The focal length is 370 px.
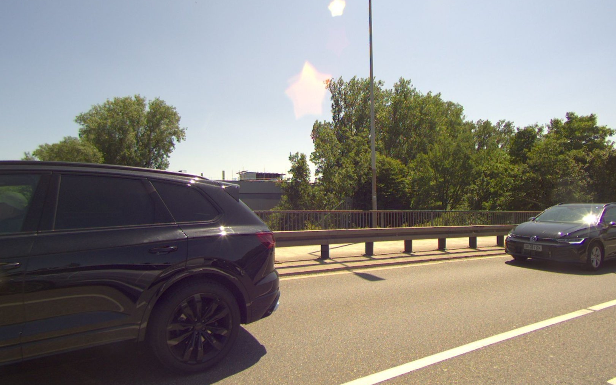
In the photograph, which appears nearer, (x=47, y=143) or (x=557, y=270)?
(x=557, y=270)

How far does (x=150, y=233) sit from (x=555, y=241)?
884cm

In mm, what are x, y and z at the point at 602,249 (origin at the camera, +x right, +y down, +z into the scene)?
(6763, 1250, 8834)

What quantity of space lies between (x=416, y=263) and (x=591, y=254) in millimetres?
3951

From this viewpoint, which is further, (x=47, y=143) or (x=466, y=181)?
(x=47, y=143)

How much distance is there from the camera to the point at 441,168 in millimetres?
46666

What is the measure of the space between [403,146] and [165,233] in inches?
2907

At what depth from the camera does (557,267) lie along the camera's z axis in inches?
327

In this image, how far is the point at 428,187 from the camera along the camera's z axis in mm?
44110

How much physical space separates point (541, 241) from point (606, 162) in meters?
25.8

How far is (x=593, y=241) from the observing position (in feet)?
28.2

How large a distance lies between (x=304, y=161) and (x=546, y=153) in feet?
81.5

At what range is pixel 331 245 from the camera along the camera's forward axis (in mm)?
10278

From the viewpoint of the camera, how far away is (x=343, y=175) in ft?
165

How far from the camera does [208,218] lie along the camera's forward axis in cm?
326

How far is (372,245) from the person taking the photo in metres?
10.4

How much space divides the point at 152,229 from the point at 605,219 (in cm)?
1098

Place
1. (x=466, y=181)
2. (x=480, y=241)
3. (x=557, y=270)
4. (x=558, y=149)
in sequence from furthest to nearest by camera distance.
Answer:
(x=466, y=181) → (x=558, y=149) → (x=480, y=241) → (x=557, y=270)

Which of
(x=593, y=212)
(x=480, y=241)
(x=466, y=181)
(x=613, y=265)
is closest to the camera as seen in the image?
(x=613, y=265)

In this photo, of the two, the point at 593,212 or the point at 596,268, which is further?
the point at 593,212

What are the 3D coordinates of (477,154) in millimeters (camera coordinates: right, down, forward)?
(20117, -4327, 45121)

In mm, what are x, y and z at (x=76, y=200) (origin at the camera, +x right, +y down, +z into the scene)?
(-1999, 69, 3147)

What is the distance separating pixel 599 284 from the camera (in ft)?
22.1
